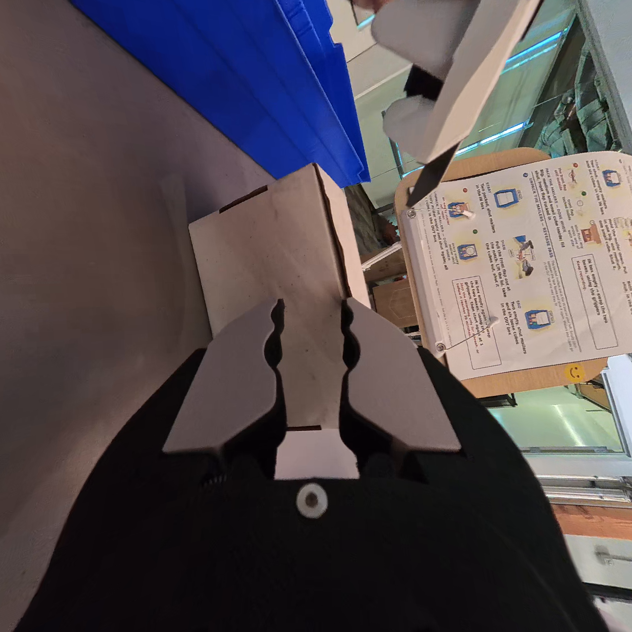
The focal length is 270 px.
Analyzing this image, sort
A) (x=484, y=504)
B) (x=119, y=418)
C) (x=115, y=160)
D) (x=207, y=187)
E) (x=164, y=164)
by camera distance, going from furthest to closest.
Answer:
(x=207, y=187) → (x=164, y=164) → (x=115, y=160) → (x=119, y=418) → (x=484, y=504)

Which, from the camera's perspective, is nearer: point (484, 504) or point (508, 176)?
point (484, 504)

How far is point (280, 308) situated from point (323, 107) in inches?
8.07

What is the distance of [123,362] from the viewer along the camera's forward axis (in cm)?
13.7

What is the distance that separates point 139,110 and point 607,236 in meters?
0.552

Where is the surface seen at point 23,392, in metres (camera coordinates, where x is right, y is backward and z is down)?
(-0.114, -0.103, 0.030)

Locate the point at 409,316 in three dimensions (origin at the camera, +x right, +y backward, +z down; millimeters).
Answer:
(1063, -3010, 9)

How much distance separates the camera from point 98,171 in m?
0.145

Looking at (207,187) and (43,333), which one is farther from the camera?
(207,187)

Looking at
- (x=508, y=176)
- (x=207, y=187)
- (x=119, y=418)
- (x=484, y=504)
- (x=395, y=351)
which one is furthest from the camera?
(x=508, y=176)

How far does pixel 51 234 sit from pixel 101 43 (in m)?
0.136

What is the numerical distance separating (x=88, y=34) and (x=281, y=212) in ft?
0.504

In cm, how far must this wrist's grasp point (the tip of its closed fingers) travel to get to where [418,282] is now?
26.7

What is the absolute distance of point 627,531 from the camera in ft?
6.357

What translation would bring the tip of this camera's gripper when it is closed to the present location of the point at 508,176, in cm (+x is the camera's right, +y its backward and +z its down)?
(27.8, -23.6, -19.4)

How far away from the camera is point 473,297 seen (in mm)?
372

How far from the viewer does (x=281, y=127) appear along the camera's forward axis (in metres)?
0.248

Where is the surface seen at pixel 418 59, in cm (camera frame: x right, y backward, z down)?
(4.2, -10.8, -10.4)

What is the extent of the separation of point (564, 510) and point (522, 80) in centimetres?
481.7

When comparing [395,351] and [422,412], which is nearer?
[422,412]

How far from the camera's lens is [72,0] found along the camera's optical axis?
148 millimetres

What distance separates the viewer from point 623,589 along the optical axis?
1.158 meters

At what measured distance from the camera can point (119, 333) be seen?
138mm

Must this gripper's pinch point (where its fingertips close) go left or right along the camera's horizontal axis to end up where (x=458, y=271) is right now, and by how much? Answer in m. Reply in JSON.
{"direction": "right", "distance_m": 0.204}

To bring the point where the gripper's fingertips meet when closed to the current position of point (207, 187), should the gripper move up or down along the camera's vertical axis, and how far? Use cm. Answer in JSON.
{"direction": "up", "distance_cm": 10.0}

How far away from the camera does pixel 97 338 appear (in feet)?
0.423

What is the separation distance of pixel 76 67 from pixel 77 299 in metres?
0.132
